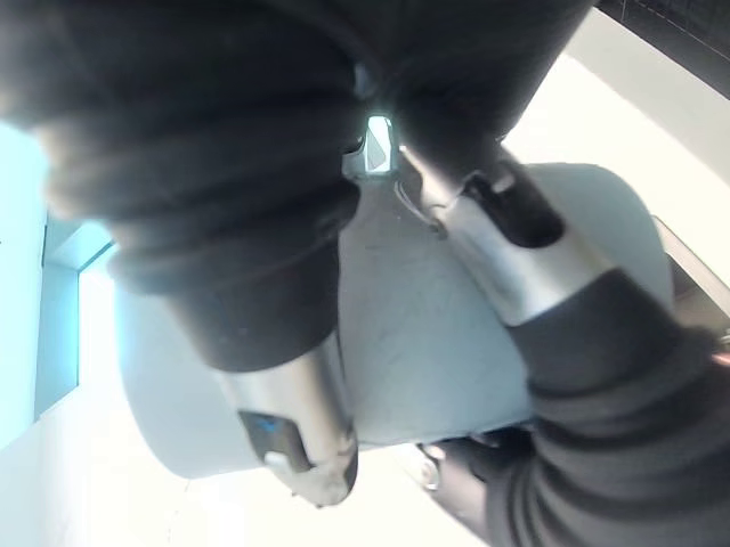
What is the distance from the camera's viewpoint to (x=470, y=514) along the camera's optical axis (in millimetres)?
101

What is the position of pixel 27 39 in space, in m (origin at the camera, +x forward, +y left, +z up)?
(0.036, 0.036, 0.027)

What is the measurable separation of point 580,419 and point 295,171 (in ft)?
0.24

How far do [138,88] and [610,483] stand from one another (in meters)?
0.10

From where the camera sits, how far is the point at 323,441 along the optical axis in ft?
0.24

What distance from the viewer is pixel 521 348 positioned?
0.08m

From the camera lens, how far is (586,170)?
95mm

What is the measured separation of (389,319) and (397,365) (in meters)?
0.01

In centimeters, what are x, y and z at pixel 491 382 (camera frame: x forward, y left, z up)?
(8.3, -3.3, -2.3)

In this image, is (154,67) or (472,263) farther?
(472,263)

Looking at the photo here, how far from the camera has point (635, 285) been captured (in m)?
0.07

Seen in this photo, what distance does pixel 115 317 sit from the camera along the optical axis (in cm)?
8.3

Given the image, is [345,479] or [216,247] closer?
[216,247]

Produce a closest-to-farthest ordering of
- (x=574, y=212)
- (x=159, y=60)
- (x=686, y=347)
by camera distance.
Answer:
(x=159, y=60), (x=686, y=347), (x=574, y=212)

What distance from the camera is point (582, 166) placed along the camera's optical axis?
0.10 metres

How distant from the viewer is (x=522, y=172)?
0.07m

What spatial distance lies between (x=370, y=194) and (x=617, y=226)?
0.07 m

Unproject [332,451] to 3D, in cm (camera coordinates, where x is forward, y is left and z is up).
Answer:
(7.4, 0.5, -3.6)

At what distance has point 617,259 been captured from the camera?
0.09m

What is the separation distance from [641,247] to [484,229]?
0.172ft

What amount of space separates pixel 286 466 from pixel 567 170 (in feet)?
0.34

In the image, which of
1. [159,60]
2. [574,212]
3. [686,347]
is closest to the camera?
[159,60]
